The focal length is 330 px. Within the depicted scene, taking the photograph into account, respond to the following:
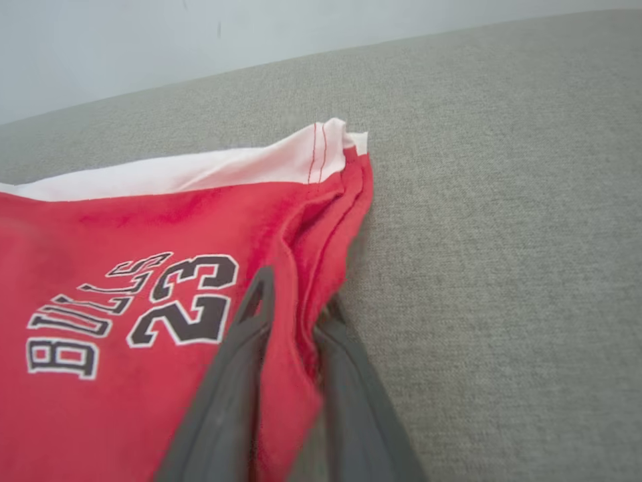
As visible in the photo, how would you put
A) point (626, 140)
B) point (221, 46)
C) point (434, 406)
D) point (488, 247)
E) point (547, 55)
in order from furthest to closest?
1. point (221, 46)
2. point (547, 55)
3. point (626, 140)
4. point (488, 247)
5. point (434, 406)

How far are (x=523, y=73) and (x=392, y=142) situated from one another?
106 millimetres

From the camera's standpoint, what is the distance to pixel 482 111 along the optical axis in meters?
0.19

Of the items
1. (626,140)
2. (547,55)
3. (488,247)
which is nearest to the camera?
(488,247)

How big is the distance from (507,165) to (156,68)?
50.0 cm

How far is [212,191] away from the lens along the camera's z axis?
0.503ft

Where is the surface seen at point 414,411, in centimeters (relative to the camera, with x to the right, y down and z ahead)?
(3.0, 5.4, 10.1)

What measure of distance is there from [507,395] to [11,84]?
0.73 meters

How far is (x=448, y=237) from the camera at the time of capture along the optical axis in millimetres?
140

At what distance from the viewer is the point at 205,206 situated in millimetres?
149

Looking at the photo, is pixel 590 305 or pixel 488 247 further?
pixel 488 247

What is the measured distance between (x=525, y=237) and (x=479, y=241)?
0.02 metres

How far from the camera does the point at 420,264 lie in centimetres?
13.4

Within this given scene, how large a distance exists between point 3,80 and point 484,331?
0.72m

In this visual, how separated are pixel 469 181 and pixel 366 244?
0.194 feet

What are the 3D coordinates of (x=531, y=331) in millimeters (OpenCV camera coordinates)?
(71, 31, 111)

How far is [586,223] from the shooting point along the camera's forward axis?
0.442ft

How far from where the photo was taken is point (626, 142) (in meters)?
0.16

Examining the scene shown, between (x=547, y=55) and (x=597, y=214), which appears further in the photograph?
(x=547, y=55)

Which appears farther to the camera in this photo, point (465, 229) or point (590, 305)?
point (465, 229)

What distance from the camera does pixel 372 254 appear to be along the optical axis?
5.51 inches

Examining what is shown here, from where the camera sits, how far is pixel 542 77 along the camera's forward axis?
20.9cm

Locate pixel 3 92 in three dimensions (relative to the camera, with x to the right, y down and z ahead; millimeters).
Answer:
(-504, -239, 497)
